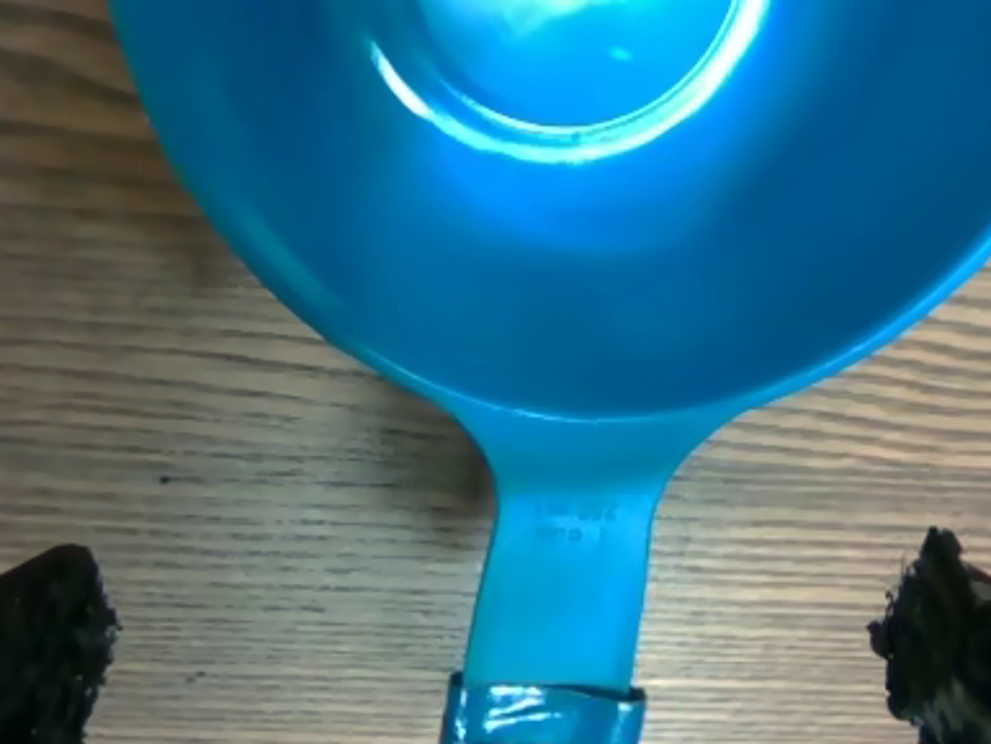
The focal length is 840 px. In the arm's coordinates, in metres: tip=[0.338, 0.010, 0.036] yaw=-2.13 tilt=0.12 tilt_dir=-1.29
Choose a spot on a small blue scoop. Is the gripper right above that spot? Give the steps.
Small blue scoop: at (621, 101)
Going straight down, the gripper lands at: (509, 596)
Gap right in the picture ≈ 0.019 m
Gap up in the picture ≈ 0.049 m
Picture right, in the arm's axes = (cos(yaw), sin(yaw)) = (cos(-2.13), sin(-2.13)) = (-0.531, -0.848)
Picture up, in the arm's axes = (-sin(yaw), cos(yaw)) = (0.848, -0.531)
Move = gap right · picture right + gap up · picture up = 0.019 · (-0.531, -0.848) + 0.049 · (0.848, -0.531) = (0.031, -0.042) m
Goal = tip + move = (0.338, 0.010) + (0.031, -0.042) = (0.369, -0.032) m
Distance to move = √(0.031² + (-0.042)²) = 0.052 m
Lined up (within 0.02 m)? 0.052 ≥ 0.02, so no
